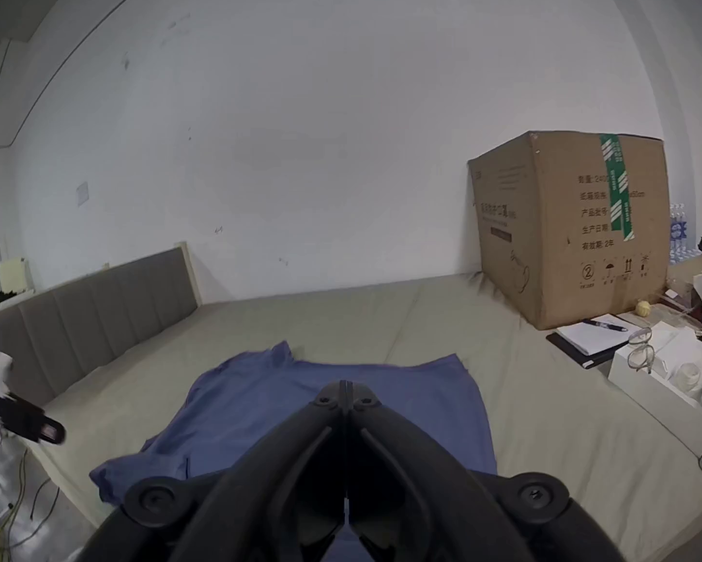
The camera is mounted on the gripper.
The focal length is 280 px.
Question: I want to know how far the spot at pixel (x=258, y=253) is from the camera. Report lengths in centimetres. A rough figure will do. Leave out the unit.
Answer: 131

Question: I want to know how far the spot at pixel (x=389, y=94) is from the camera. Report lengths in centimetres. A rough figure will do. Leave out the unit.
Answer: 101

Question: I want to know how far the spot at pixel (x=555, y=309) is from the camera. Report lengths in centimetres. A rough figure will do. Leave out the unit.
Answer: 57

Question: I want to know how far the spot at pixel (x=346, y=269) is from the camera. Report lengths in centimetres. A rough figure will do. Leave out the unit.
Answer: 127

Question: I want to know how far the spot at pixel (x=173, y=80) is from the camera. Report lengths in centimetres. A rough figure will do. Leave out the unit.
Answer: 108

Question: I want to know how far the spot at pixel (x=549, y=210) is from the camera. Report lengths in centimetres. A rough figure will do. Leave out the unit.
Answer: 52

